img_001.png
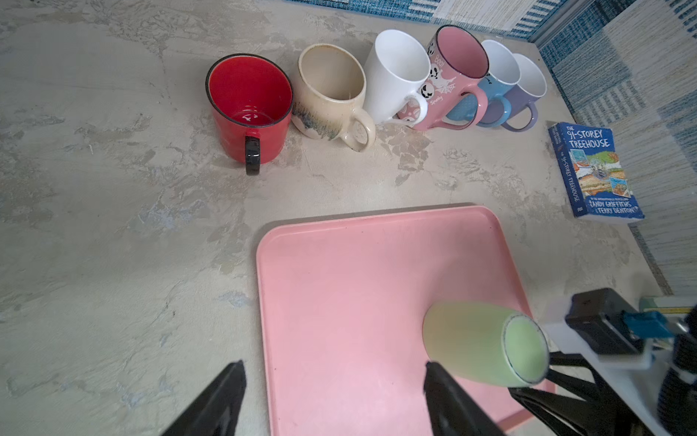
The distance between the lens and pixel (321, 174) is 35 centimeters.
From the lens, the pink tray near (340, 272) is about 32 centimeters away.
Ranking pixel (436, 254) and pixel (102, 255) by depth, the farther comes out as pixel (436, 254).
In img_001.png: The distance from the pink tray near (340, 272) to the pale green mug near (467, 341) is 16 centimeters.
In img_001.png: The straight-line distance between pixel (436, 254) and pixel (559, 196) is 34 centimeters.
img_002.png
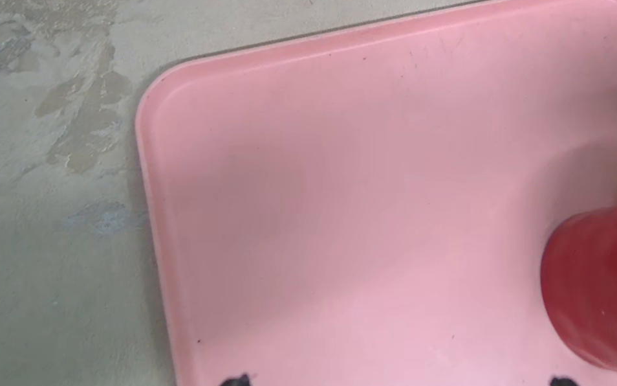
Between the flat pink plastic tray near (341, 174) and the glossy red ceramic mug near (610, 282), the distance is 16 centimeters.
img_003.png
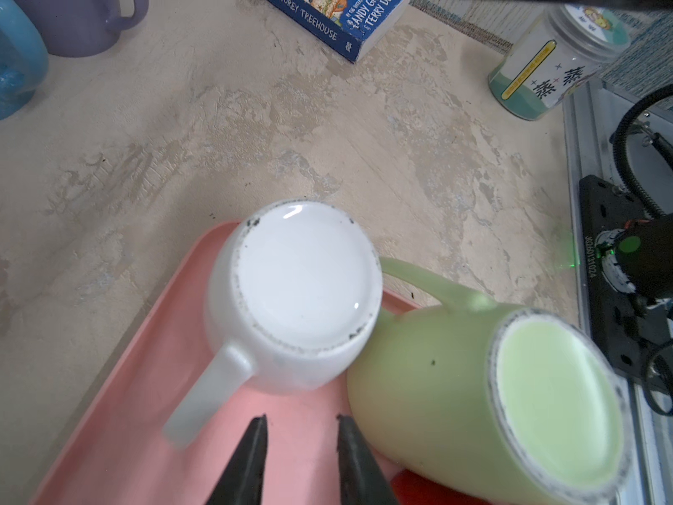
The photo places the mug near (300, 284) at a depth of 9 centimeters.
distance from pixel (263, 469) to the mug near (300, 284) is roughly 5 centimeters
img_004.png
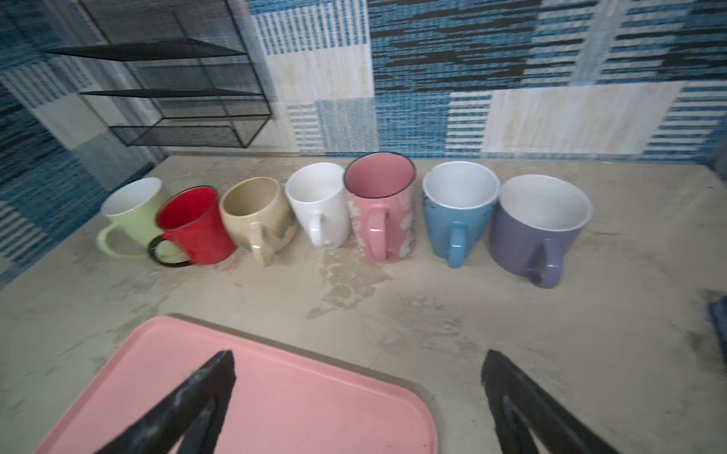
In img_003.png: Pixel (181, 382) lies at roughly 16 centimeters from the camera.
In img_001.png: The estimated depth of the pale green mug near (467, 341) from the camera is 28 centimeters.
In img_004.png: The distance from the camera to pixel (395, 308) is 31 centimeters.
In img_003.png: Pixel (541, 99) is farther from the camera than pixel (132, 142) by 15 centimeters.
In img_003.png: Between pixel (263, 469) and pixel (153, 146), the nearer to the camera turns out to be pixel (263, 469).
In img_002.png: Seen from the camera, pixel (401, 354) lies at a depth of 25 centimeters.
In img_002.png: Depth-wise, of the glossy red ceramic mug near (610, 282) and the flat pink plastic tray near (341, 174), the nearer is the glossy red ceramic mug.
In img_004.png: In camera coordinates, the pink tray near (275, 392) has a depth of 27 centimeters.
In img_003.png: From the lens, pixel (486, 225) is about 28 centimeters away.
